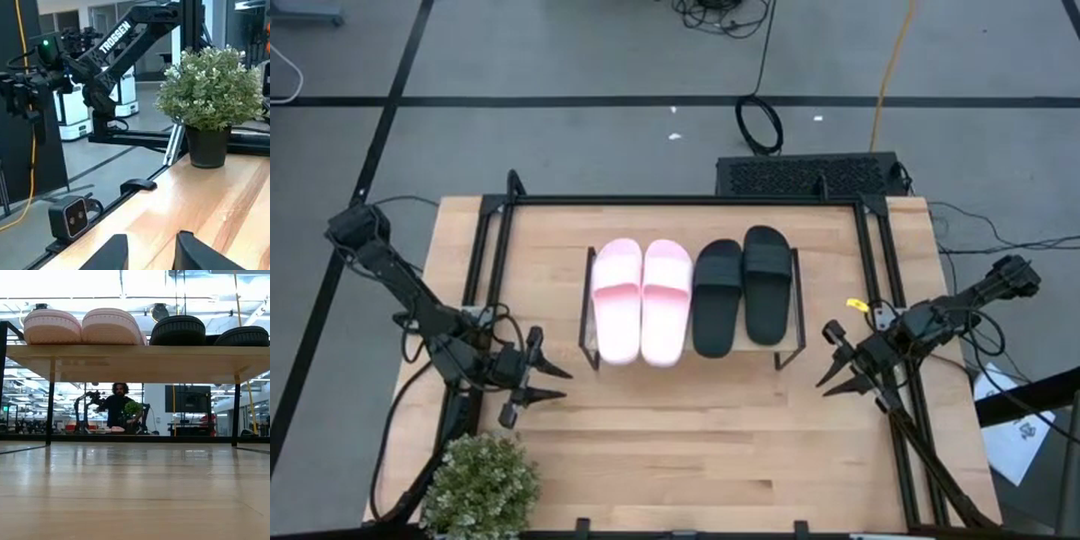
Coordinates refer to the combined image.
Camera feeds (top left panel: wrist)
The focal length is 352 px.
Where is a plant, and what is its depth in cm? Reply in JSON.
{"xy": [209, 93], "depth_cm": 58.1}
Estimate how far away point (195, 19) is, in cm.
68.0
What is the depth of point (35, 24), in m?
2.224
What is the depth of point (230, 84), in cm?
57.9
